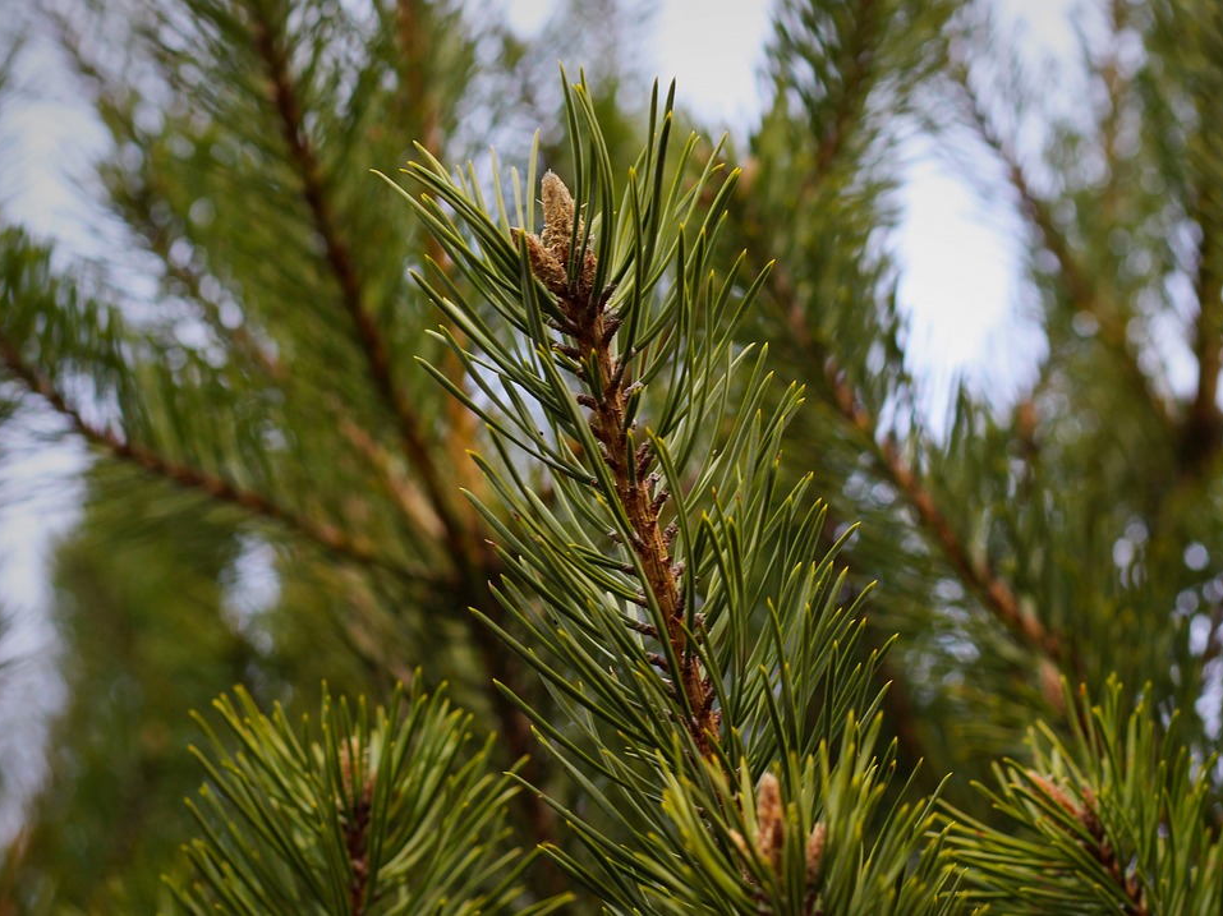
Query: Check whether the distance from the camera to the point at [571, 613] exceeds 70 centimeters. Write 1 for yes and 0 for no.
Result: 0
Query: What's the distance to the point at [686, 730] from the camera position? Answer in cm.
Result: Looks like 27.1 centimeters.
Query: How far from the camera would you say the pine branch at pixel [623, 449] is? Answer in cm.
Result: Depth: 28.3 centimeters.
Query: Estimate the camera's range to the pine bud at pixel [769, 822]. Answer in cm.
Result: About 24.7 centimeters.
